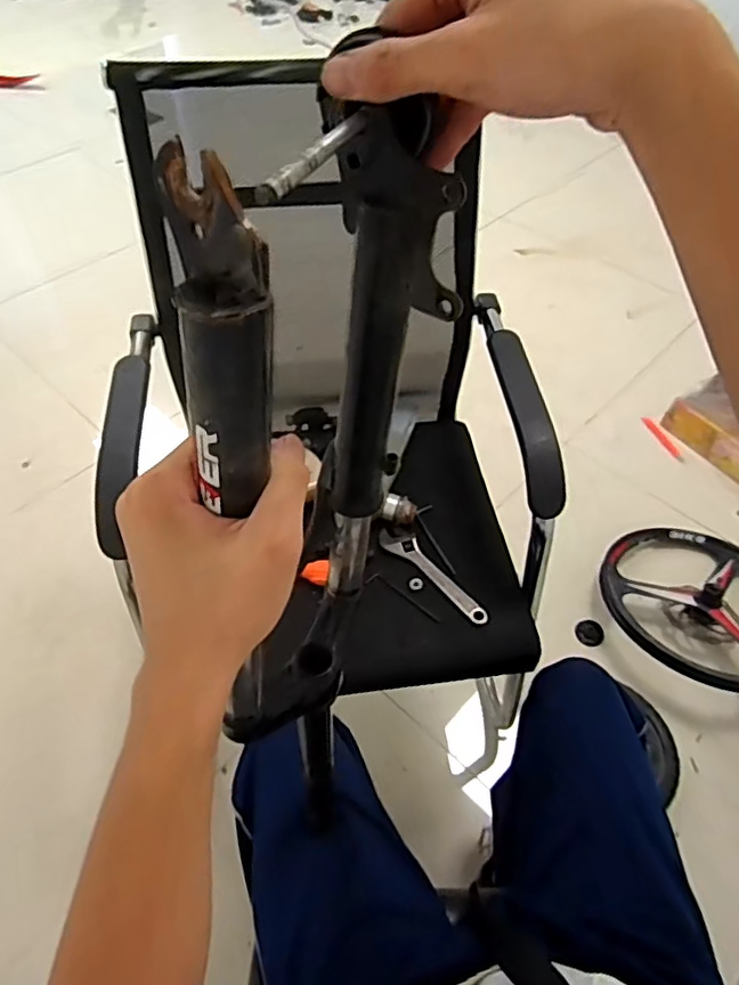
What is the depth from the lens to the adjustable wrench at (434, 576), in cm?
87.8
